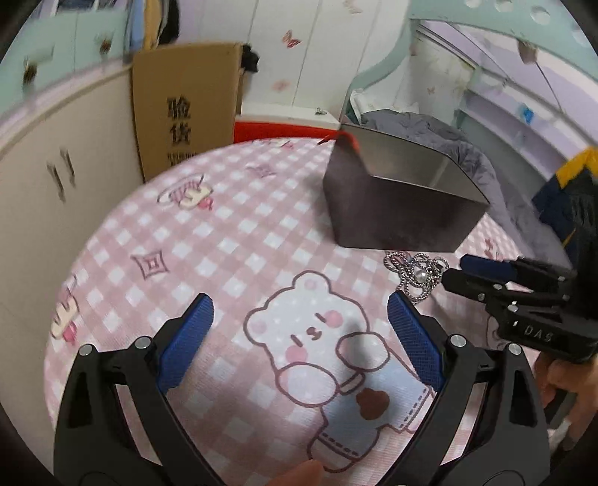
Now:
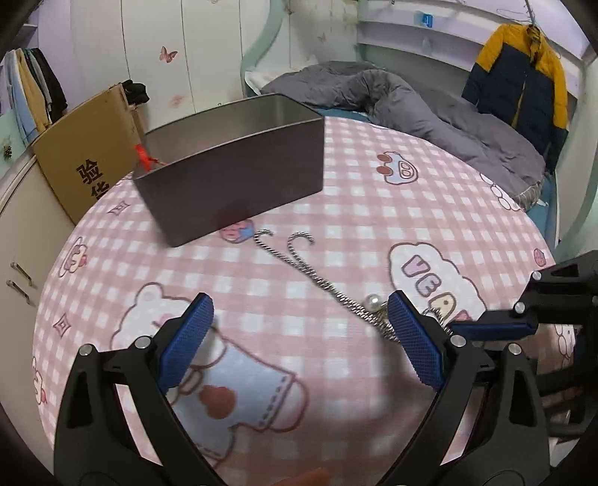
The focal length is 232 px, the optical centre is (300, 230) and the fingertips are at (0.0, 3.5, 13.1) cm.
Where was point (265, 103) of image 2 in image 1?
[432, 158]
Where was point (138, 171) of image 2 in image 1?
[355, 166]
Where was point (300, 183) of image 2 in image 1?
[445, 241]
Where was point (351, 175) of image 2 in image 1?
[471, 249]
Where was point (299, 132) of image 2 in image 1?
[467, 206]
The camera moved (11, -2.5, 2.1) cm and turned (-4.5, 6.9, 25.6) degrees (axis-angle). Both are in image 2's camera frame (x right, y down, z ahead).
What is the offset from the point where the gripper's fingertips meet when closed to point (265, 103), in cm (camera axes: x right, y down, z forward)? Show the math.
Match in image 1: (432, 158)
Lens distortion: too large to triangulate
Estimated depth ≈ 20.9 cm
Right of the camera ≈ -3.6 cm
Down from the camera ≈ -13.0 cm
From the fingertips = (right, down, depth) − fingertips = (-3.6, -13.0, 20.9) − (0.0, 3.5, 13.1) = (-3.6, -16.5, 7.8) cm
If I closed now, would that point be between the fingertips? no
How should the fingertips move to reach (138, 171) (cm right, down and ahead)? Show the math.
Match in image 1: (355, 166)
Lens distortion: too large to triangulate
Estimated depth ≈ 12.9 cm
Right of the camera ≈ -11.4 cm
Down from the camera ≈ -4.2 cm
From the fingertips = (right, down, depth) − fingertips = (-11.4, -4.2, 12.9) − (0.0, 3.5, 13.1) = (-11.4, -7.7, -0.2) cm
If I closed now, would that point be between the fingertips? no
